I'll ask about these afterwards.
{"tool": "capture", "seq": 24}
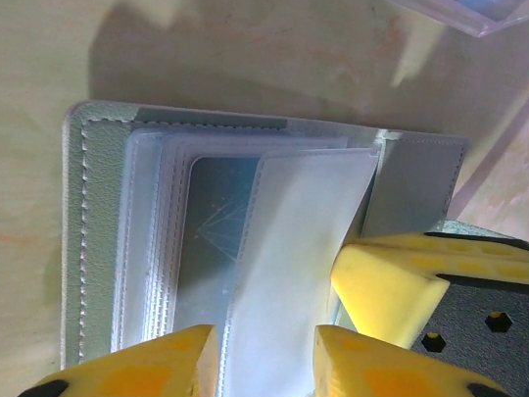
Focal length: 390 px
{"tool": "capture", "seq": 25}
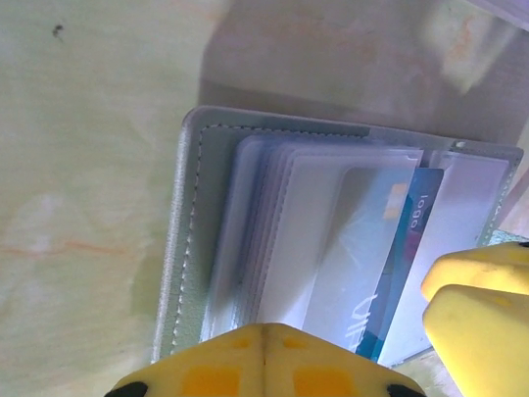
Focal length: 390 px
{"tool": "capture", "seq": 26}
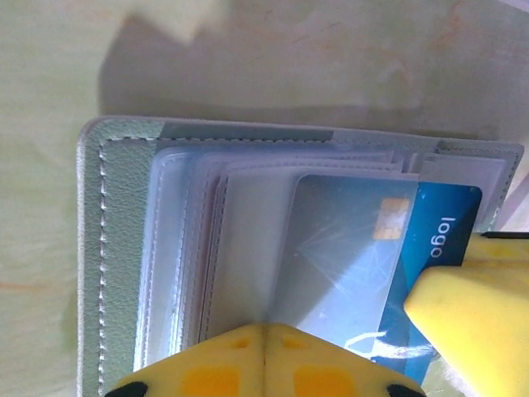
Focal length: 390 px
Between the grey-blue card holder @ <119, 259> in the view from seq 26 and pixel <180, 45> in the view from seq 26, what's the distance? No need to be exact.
0.04 metres
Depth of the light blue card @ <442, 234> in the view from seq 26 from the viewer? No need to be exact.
0.10 metres
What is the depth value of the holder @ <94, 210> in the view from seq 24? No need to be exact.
0.08 metres
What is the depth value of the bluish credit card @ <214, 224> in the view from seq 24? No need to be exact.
0.09 metres
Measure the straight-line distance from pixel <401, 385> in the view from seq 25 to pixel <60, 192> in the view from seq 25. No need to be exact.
0.07 metres
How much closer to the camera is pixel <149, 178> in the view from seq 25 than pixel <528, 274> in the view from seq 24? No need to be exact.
0.03 metres
